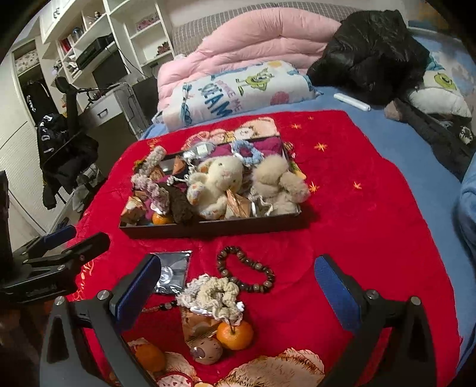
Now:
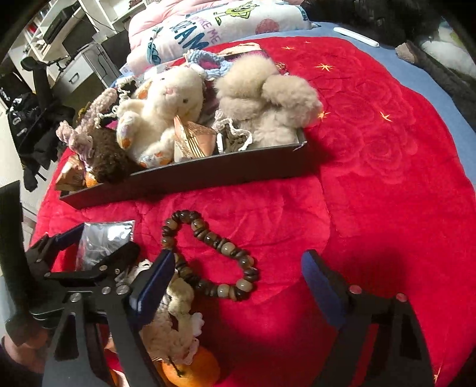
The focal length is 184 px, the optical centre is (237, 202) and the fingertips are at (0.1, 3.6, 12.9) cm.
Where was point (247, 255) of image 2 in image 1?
[269, 269]
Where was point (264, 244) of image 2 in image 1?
[277, 263]
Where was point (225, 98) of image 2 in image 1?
[258, 182]
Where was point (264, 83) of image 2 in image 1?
[280, 177]
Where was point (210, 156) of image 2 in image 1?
[250, 217]
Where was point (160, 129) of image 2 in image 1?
[216, 195]
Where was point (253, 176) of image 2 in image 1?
[272, 229]
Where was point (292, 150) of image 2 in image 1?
[294, 216]
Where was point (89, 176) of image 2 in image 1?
[158, 217]
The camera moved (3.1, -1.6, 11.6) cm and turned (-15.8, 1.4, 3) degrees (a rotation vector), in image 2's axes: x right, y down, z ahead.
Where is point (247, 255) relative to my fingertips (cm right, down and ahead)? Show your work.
In image 1: (269, 269)
Lens distortion: too large to triangulate
Depth by eye ≈ 12.0 cm
Right of the camera ≈ 0.7 cm
Down from the camera ≈ 3.6 cm
From the fingertips = (right, down, depth) - fingertips = (0.7, 3.6, 12.0) - (0.1, 3.6, 12.9) = (0.6, 0.0, -0.9) cm
Is that point where the fingertips would close? yes
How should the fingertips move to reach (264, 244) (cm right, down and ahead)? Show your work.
In image 1: (277, 263)
Lens distortion: too large to triangulate
Depth by eye ≈ 12.4 cm
Right of the camera = (x - centre x) * depth / focal length = (264 - 237) * 12.4 / 184 = 1.8 cm
Down from the camera = (y - centre y) * depth / focal length = (244 - 202) * 12.4 / 184 = 2.8 cm
From the fingertips = (right, down, depth) - fingertips = (1.8, 2.8, 12.4) - (0.1, 3.6, 12.9) = (1.7, -0.8, -0.5) cm
Is that point where the fingertips would close? yes
